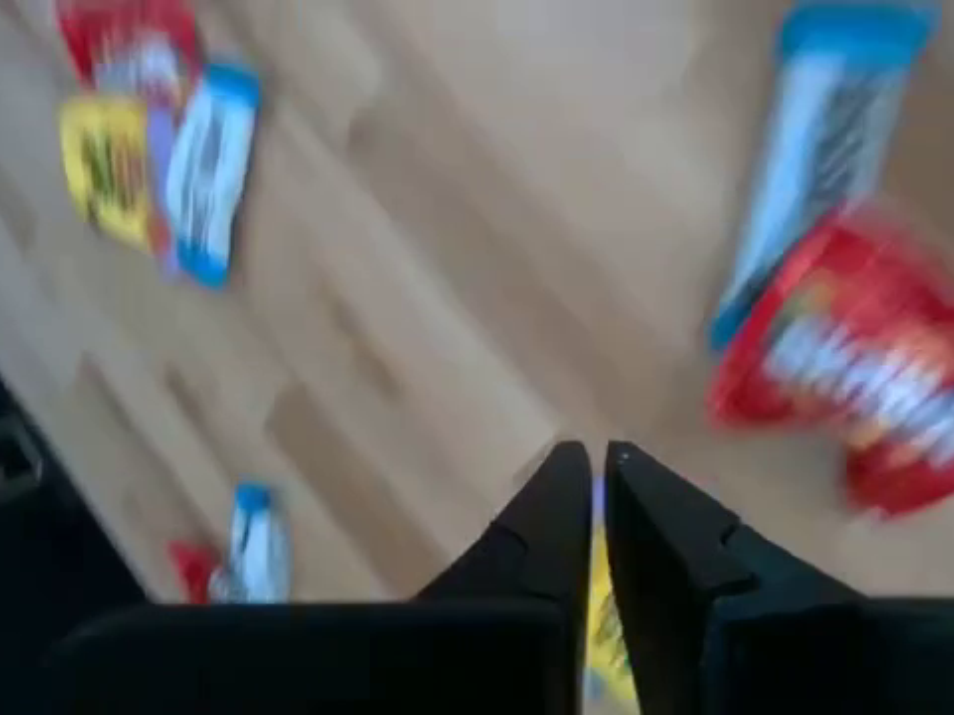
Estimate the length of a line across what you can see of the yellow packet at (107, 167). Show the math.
Physical span ≈ 6.6 cm
Endpoints: (101, 96), (113, 235)
Span in the image = √((113 - 101)² + (235 - 96)²) = 140 px
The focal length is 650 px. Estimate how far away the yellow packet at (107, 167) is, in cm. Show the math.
Distance = focal length × physical span / span in the image = 650 × 6.6 / 140 = 30.6 cm
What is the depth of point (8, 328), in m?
0.414
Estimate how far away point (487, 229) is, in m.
0.234
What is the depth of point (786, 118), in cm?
17.2
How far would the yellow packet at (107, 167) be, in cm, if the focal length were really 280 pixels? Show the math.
Distance = focal length × physical span / span in the image = 280 × 6.6 / 140 = 13.2 cm
